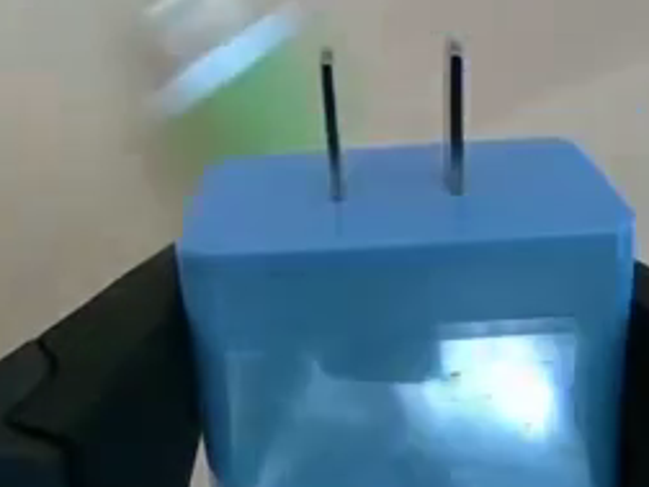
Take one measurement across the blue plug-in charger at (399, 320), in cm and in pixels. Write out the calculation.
True span ~ 4.2 cm
Endpoints: (191, 320), (627, 320)
Apparent span = 627 - 191 = 436 px
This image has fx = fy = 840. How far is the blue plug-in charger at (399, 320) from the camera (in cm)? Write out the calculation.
Depth = focal length * true span / apparent span = 840 * 4.2 / 436 = 8.1 cm
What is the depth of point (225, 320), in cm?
8.0
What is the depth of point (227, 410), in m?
0.083
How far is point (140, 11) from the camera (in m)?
0.200
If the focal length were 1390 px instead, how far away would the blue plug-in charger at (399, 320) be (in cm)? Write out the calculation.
Depth = focal length * true span / apparent span = 1390 * 4.2 / 436 = 13.4 cm
